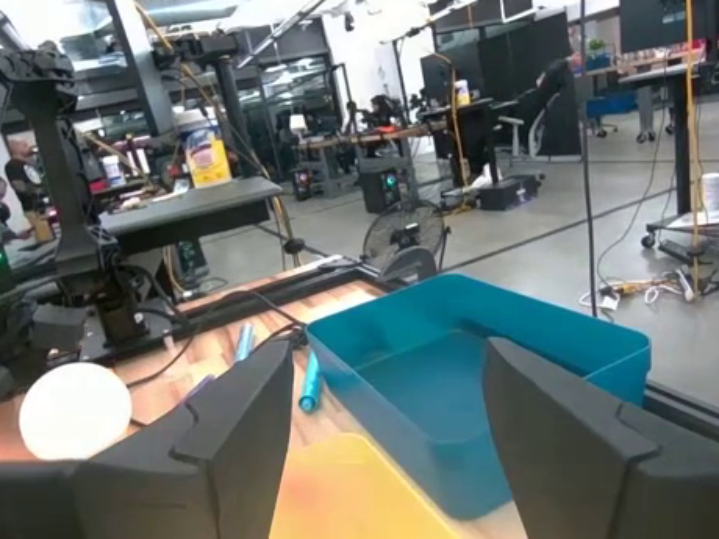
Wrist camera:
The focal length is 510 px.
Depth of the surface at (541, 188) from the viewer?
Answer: around 5.23 m
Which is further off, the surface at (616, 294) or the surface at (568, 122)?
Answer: the surface at (568, 122)
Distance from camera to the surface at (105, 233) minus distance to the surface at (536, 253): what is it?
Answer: around -2.74 m
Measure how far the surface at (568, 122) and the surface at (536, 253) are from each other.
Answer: around 2.53 m
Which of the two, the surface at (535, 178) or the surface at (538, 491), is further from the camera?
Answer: the surface at (535, 178)
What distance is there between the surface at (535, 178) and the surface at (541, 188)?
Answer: around 0.21 m
